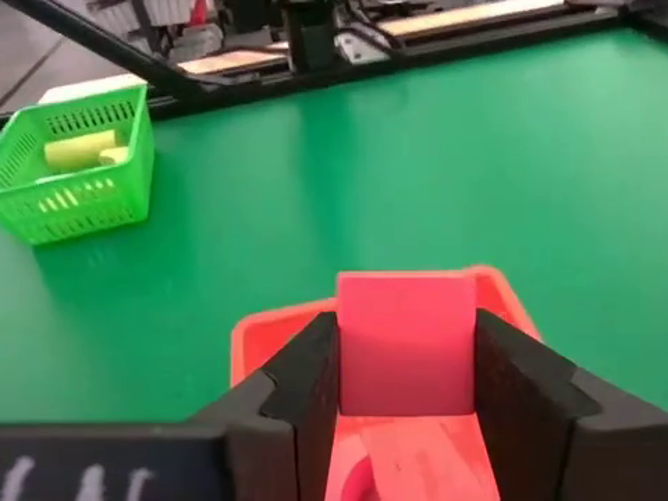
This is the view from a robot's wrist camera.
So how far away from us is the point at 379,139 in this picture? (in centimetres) Approx. 39.1 centimetres
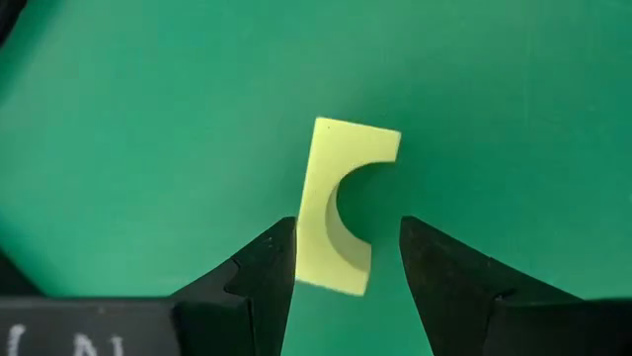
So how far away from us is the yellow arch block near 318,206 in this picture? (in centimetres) Approx. 10.7 centimetres
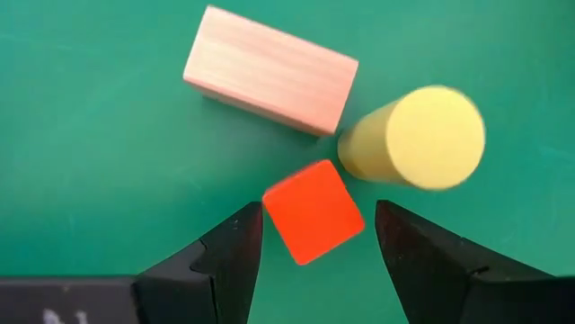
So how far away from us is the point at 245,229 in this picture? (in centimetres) Approx. 7.8 centimetres
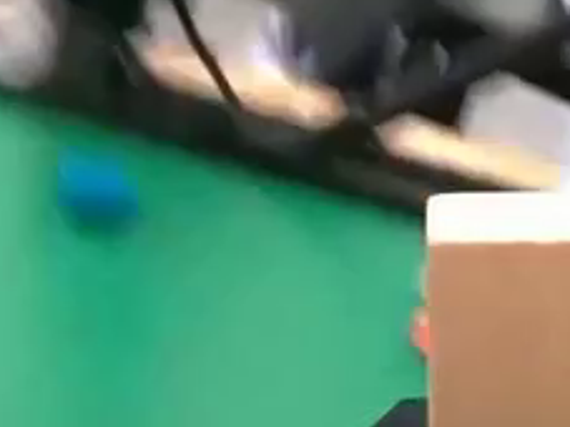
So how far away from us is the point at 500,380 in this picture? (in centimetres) Approx. 7.5 centimetres
